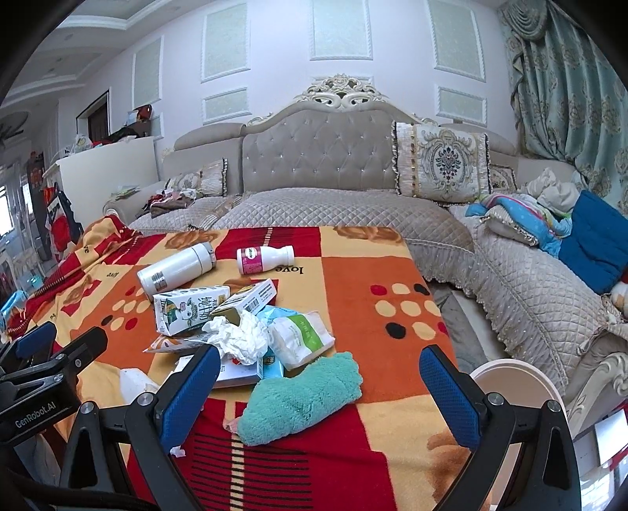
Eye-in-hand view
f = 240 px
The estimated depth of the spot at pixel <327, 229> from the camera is 64 cm.
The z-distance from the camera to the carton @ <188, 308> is 27 cm.
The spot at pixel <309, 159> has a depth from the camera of 151 cm.
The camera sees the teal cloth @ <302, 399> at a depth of 19 cm.
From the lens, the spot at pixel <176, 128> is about 168 cm away.
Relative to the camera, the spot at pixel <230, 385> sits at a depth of 23 cm.
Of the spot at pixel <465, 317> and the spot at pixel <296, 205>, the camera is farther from the spot at pixel <296, 205>.
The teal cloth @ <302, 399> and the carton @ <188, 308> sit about 18 cm from each other.
